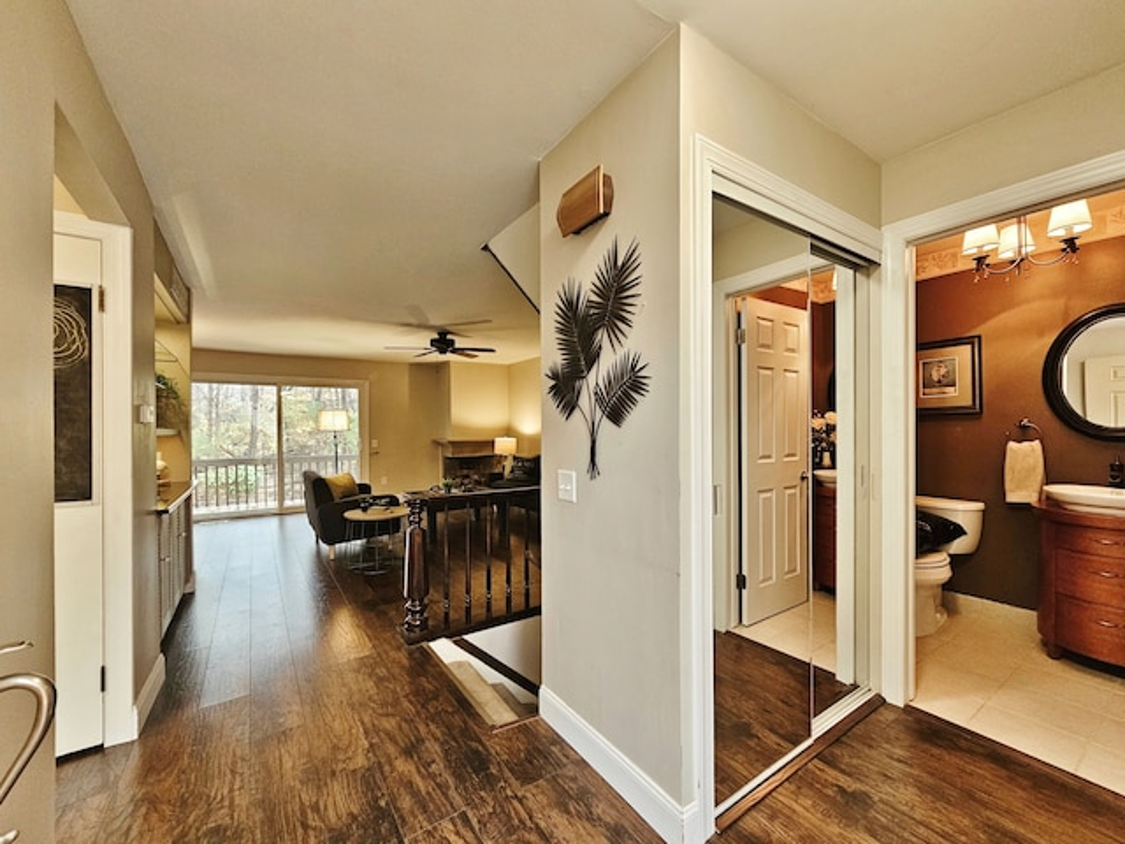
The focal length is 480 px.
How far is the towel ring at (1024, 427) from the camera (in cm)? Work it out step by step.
Opposite edges: (1006, 433), (1042, 433)
Physical size ~ 23.2 cm
Size in the image = 1042 - 1006 = 36 px
Depth = focal length * physical size / size in the image = 480 * 23.2 / 36 = 309.3 cm
